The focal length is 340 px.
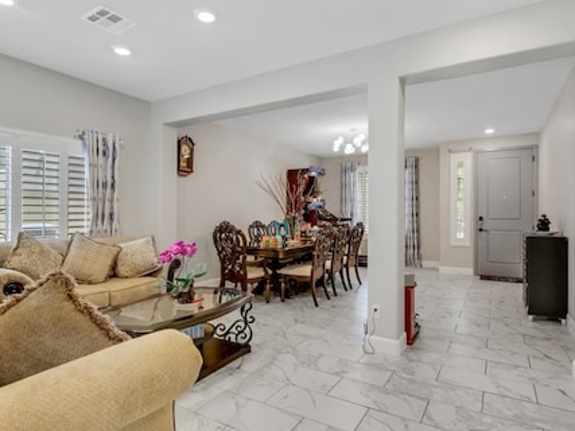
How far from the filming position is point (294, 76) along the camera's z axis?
330 cm

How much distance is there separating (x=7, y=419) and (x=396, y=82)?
9.67 ft

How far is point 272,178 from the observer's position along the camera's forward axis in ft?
22.9

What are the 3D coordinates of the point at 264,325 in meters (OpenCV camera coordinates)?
(-0.23, 1.13, 3.51)

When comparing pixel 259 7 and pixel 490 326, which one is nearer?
pixel 259 7

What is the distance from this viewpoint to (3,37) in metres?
2.86

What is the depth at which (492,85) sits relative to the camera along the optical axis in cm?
373

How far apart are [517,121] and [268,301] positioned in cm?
450

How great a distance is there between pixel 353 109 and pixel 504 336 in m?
3.21

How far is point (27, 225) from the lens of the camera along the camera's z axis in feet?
11.3

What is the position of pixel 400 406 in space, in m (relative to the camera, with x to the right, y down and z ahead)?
(0.68, 1.14, 2.05)

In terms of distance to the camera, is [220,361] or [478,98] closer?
[220,361]

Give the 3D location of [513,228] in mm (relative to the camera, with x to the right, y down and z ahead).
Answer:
(3895, 219, 5861)

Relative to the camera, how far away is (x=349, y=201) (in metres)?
8.04

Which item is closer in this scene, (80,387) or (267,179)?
(80,387)

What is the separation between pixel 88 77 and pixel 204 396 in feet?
11.4

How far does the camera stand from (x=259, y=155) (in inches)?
259

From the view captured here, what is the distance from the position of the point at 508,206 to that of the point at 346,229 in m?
3.05

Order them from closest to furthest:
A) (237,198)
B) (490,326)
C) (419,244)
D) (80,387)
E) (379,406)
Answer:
(80,387), (379,406), (490,326), (237,198), (419,244)

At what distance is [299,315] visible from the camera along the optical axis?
12.6 ft

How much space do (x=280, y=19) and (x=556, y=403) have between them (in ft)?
10.3

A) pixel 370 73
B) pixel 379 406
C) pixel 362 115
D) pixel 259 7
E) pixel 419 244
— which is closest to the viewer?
pixel 379 406

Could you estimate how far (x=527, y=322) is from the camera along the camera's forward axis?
11.8 feet
